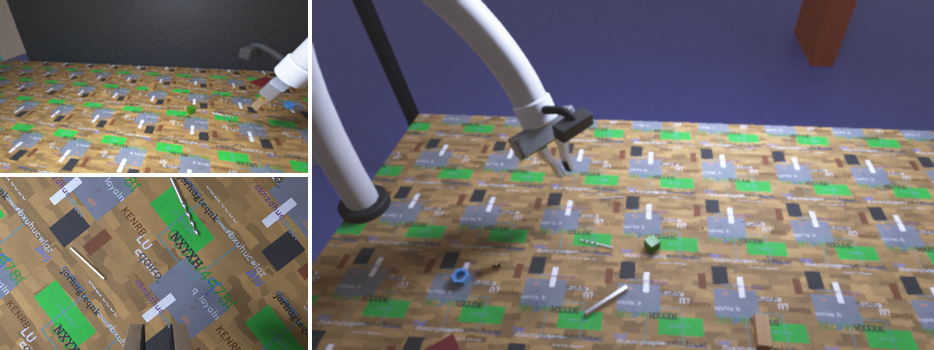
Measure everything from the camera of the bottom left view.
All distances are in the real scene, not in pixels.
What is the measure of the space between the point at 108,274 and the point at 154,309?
5.9 cm

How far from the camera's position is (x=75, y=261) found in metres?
0.214

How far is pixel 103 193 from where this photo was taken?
0.213 metres

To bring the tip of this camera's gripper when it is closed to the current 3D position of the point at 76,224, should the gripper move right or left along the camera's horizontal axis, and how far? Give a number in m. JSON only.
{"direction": "left", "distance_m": 0.083}

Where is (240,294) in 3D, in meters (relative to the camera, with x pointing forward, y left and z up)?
(0.209, -0.088, -0.032)

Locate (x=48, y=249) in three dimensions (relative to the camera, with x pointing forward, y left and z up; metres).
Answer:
(0.215, 0.110, 0.014)

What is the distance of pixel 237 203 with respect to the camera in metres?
0.209

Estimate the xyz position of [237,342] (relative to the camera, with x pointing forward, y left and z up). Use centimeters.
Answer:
(20.9, -8.4, -8.0)

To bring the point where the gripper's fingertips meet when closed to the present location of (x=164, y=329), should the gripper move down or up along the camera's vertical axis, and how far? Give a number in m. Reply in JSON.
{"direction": "down", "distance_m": 0.028}

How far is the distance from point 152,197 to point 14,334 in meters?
0.204

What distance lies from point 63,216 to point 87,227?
27 millimetres

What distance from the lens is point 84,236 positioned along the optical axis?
0.702 feet

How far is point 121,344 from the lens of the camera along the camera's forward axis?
0.213 metres

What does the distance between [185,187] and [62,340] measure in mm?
203

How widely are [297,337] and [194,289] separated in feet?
0.372

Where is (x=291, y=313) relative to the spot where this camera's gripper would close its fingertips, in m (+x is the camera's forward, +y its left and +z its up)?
(0.092, -0.137, -0.010)

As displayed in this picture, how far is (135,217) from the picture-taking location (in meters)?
0.212

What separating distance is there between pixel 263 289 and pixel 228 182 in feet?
0.379

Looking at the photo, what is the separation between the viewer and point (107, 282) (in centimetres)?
21.3

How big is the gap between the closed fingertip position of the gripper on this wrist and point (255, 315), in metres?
0.138

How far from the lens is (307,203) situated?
207mm

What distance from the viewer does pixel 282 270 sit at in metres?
0.208
